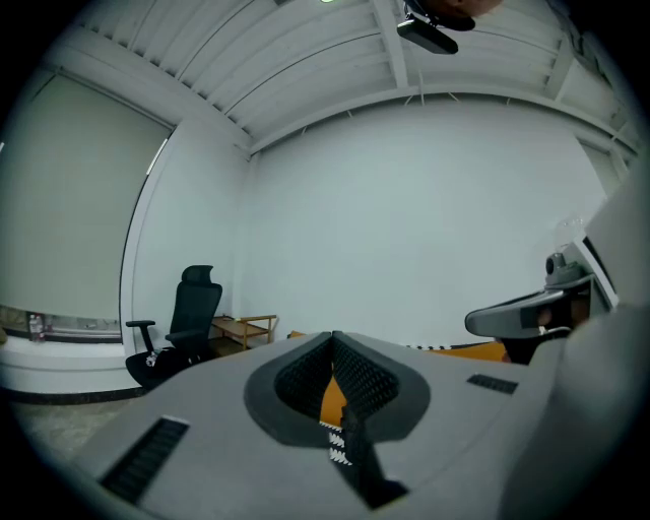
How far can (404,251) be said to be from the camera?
0.843 m

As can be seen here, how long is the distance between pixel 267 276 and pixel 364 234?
83.7cm

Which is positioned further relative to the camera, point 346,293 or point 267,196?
point 267,196

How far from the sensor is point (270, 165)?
1492 millimetres

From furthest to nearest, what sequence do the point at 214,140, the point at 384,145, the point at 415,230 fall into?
the point at 214,140 → the point at 384,145 → the point at 415,230

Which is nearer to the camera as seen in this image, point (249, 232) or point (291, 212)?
point (291, 212)

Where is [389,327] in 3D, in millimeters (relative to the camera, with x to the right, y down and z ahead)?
(361, 396, 807)

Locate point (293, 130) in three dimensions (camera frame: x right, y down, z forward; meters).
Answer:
(-0.358, -1.361, 1.319)

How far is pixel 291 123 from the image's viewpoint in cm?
124.7

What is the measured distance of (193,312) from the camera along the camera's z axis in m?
0.865

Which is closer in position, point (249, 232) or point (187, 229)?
point (187, 229)

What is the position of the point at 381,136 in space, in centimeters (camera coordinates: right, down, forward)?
(44.2, -99.8, 101.2)

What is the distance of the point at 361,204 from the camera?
998 mm

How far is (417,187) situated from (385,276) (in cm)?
62.1

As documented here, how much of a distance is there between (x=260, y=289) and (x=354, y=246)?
2.838 feet

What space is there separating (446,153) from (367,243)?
0.885 m

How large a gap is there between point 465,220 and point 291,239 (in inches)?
47.05

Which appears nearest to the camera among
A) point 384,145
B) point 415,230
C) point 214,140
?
point 415,230

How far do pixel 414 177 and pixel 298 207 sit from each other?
35.45 inches

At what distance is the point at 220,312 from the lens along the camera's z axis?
1247mm

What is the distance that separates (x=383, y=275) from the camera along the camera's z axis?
873 millimetres

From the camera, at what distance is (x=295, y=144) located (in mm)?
1399

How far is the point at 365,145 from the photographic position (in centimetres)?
105.8
